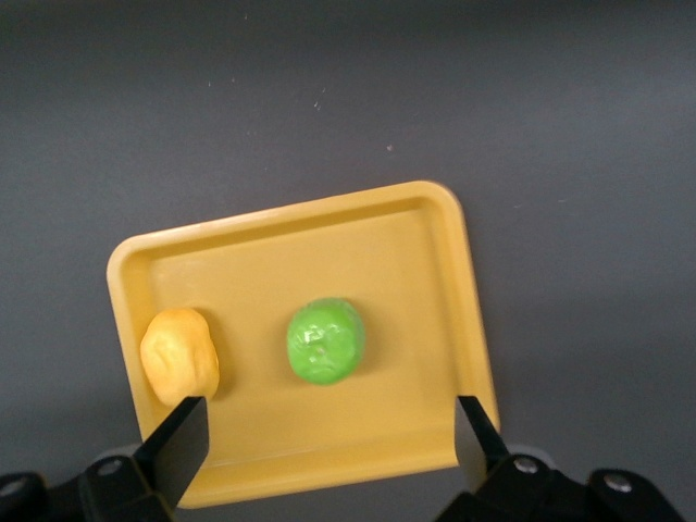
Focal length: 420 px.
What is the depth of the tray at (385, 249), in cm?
39.6
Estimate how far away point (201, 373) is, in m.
0.383
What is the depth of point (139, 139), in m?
0.412
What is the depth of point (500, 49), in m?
0.397
